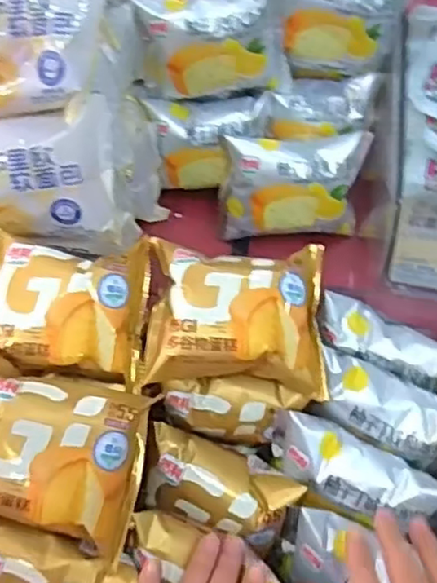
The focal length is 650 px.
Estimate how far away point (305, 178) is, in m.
0.555
